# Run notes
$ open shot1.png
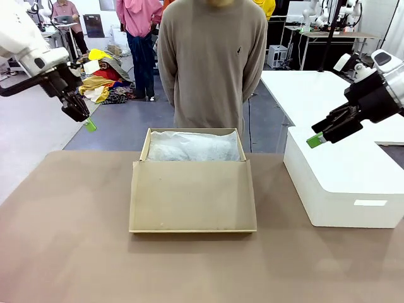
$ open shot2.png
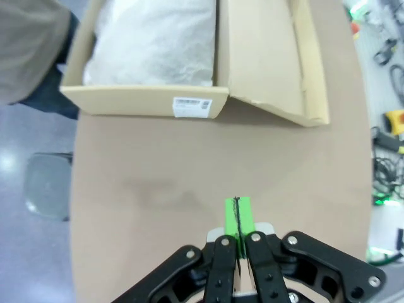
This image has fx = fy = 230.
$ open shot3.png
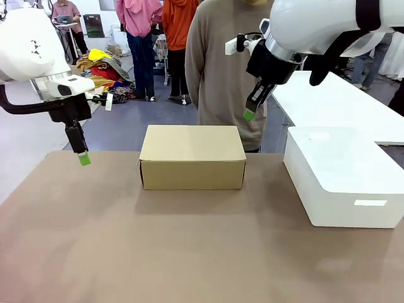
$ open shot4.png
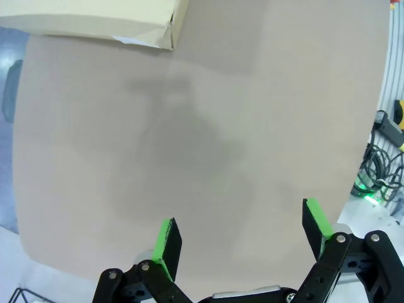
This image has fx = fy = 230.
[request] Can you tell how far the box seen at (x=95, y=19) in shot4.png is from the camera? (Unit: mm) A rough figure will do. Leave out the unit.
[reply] 159
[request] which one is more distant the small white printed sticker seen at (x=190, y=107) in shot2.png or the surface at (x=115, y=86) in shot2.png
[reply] small white printed sticker seen at (x=190, y=107) in shot2.png
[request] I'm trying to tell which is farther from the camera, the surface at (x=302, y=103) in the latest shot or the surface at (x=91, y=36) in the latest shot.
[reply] surface at (x=302, y=103) in the latest shot
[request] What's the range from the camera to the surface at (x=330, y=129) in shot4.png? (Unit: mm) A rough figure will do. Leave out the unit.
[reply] 336
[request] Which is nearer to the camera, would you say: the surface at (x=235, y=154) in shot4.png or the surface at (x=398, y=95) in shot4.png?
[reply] surface at (x=235, y=154) in shot4.png
